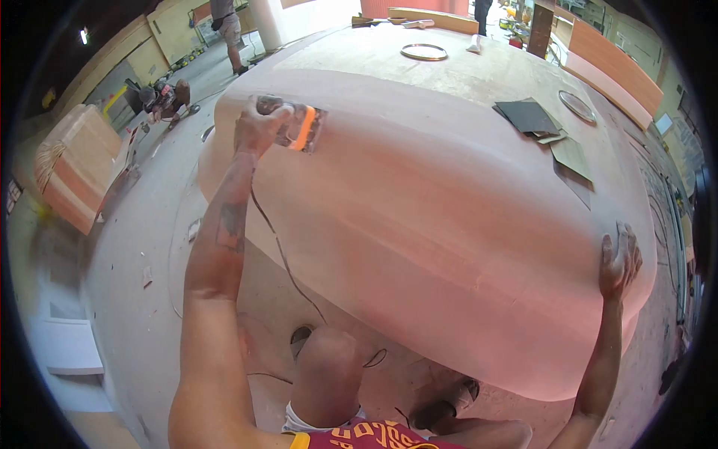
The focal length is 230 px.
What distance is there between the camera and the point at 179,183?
1275 millimetres

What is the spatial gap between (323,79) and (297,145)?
23.4 centimetres

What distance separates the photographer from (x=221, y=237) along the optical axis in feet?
0.86

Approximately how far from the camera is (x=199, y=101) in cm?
196.2

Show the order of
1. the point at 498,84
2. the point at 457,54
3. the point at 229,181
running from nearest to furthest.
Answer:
the point at 229,181 < the point at 498,84 < the point at 457,54

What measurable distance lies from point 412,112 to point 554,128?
1.098 feet

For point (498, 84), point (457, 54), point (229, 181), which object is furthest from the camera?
point (457, 54)

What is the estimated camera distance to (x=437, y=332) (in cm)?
44.0

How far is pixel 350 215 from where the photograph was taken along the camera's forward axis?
0.48 m

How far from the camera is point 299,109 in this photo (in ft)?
1.27

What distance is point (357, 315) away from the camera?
51.9 cm

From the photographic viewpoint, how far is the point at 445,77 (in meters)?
0.47

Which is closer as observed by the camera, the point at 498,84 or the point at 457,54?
the point at 498,84

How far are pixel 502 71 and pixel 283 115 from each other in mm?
626

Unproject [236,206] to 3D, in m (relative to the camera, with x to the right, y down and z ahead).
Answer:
(-0.179, -0.022, 0.297)

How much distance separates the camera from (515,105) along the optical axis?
38.7cm

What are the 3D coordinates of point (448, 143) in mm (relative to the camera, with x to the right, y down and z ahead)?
(149, -130, 353)

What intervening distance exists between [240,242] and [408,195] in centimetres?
29.3

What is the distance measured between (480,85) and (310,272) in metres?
0.64

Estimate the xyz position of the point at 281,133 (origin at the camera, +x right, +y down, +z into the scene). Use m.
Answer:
(-0.148, -0.166, 0.394)

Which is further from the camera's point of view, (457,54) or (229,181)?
(457,54)

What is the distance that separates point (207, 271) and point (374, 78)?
0.54 m
